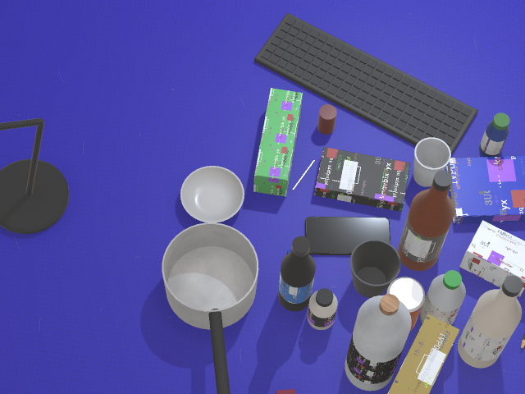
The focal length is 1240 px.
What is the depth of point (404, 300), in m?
2.12
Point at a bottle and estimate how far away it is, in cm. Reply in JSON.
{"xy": [427, 224], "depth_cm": 211.0}
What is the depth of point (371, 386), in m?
2.15
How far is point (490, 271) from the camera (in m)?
2.24
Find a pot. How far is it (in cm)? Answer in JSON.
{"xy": [211, 283], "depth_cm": 225.6}
